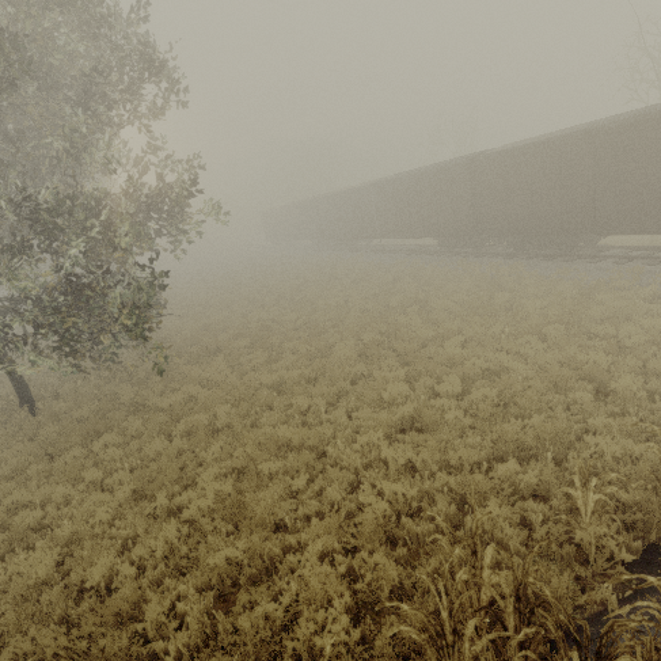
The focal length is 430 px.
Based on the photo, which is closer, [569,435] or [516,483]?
[516,483]

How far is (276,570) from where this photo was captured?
6.11 meters

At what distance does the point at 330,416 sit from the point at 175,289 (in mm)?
28491

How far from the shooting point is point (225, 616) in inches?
218

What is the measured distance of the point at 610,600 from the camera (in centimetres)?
508

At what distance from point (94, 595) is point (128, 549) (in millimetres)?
810

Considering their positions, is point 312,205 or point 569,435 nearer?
point 569,435

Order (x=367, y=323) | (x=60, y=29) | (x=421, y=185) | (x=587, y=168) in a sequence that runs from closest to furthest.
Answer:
(x=60, y=29), (x=367, y=323), (x=587, y=168), (x=421, y=185)

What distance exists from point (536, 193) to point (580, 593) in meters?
16.8

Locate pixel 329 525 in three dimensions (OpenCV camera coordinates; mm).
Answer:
(-34, 2844, 6218)

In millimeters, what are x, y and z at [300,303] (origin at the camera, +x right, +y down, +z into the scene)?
(-1577, -1351, 22017)

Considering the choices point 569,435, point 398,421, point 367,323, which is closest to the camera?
point 569,435

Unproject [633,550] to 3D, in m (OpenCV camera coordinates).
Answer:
(3.69, 2.71, 5.54)

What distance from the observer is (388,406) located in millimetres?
10182

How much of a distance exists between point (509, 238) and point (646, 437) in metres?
14.7

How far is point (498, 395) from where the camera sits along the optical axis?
957cm

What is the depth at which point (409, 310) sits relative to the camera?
1684 centimetres

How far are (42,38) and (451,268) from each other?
19.1 meters

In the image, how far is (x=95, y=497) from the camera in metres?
7.94

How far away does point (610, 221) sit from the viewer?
16238 mm

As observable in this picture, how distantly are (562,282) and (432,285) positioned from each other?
563cm

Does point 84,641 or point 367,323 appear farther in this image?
point 367,323
